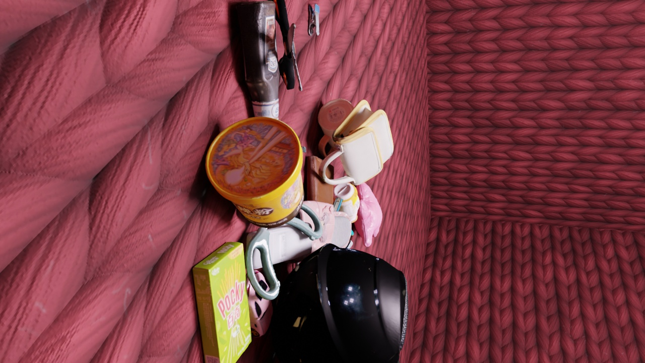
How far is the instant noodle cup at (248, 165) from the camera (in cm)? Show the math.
Edge pixels: (258, 117), (258, 226)
Physical size ~ 14.3 cm
Apparent size = 226 - 117 = 109 px
Focal length ~ 460 px
Depth = focal length * physical size / apparent size = 460 * 14.3 / 109 = 60.3 cm
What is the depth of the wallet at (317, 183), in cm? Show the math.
Edge pixels: (316, 156), (316, 201)
Physical size ~ 9.3 cm
Apparent size = 201 - 156 = 45 px
Depth = focal length * physical size / apparent size = 460 * 9.3 / 45 = 95.1 cm
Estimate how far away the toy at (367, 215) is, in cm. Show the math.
Edge pixels: (368, 186), (365, 246)
Physical size ~ 16.8 cm
Apparent size = sqrt((368 - 365)**2 + (246 - 186)**2) = 60 px
Depth = focal length * physical size / apparent size = 460 * 16.8 / 60 = 128.8 cm
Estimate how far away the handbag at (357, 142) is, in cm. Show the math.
Edge pixels: (382, 109), (332, 184)
Physical size ~ 18.2 cm
Apparent size = sqrt((382 - 332)**2 + (184 - 109)**2) = 90 px
Depth = focal length * physical size / apparent size = 460 * 18.2 / 90 = 93.0 cm
